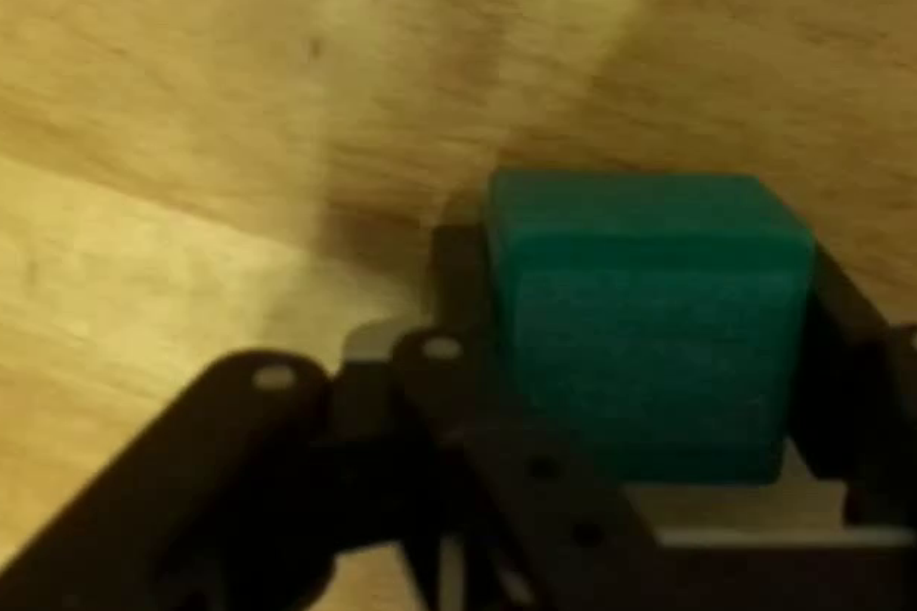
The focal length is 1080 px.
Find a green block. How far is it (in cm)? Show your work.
Position in the image: (665, 366)
Edge pixels: (499, 325), (801, 332)
Size in pixels = √((801 - 499)² + (332 - 325)²) = 302 px
Real size ≈ 3.9 cm
Depth = focal length × real size / size in pixels = 1080 × 3.9 / 302 = 13.9 cm
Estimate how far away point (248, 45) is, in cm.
17.4
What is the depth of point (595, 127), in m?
0.174
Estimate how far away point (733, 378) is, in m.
0.143
